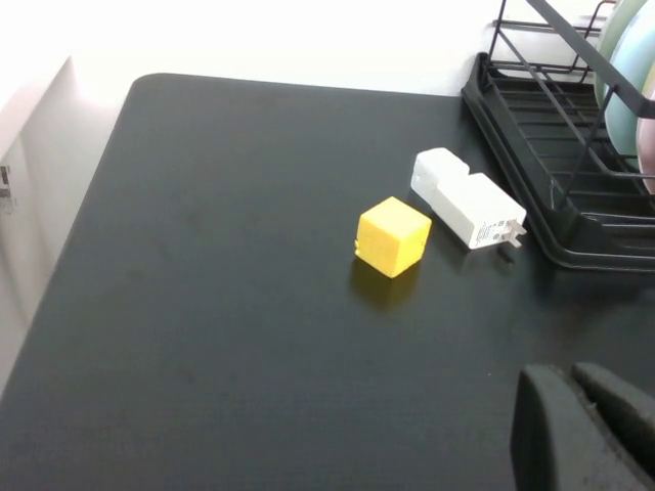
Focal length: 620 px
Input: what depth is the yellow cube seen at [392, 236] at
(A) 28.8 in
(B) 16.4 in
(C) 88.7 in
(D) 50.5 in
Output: (B) 16.4 in
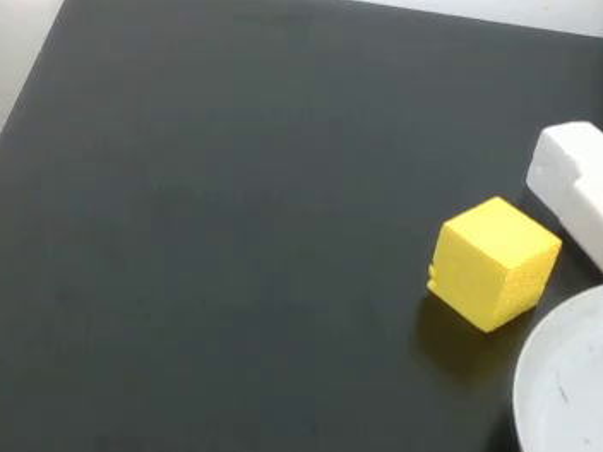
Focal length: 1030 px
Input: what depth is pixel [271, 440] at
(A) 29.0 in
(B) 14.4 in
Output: (B) 14.4 in
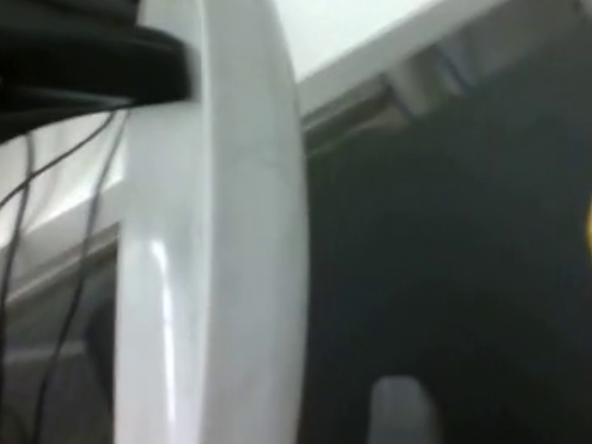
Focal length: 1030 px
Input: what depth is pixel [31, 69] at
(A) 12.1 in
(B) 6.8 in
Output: (A) 12.1 in
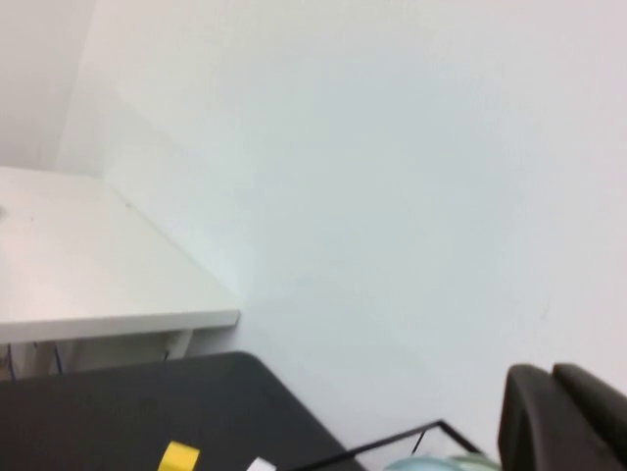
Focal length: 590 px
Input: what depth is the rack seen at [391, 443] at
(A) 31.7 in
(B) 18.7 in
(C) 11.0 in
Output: (A) 31.7 in
